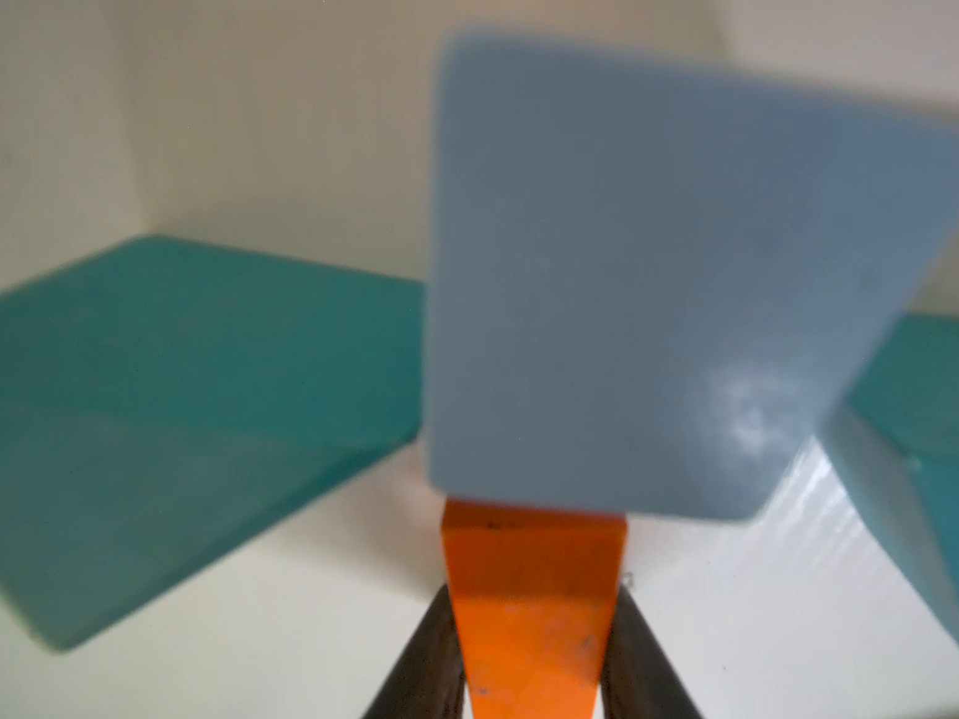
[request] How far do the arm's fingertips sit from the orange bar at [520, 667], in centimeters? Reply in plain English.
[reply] The distance separating the orange bar at [520, 667] from the fingertips is 1.5cm.
